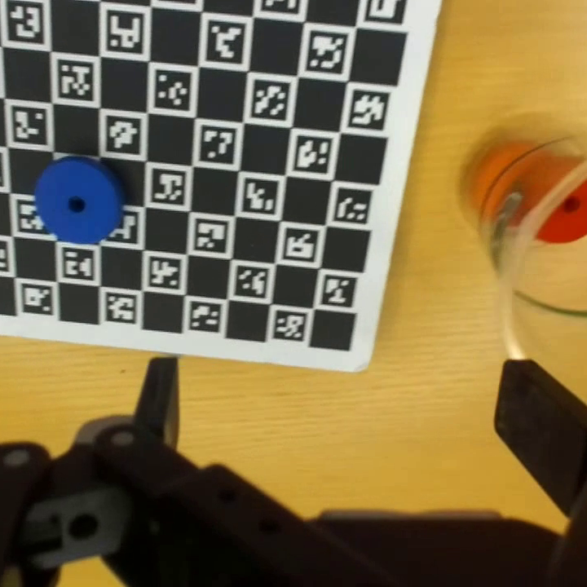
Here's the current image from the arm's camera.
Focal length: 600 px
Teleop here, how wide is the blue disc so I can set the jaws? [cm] About 3.8 centimetres.
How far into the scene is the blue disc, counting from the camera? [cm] About 25.2 centimetres.
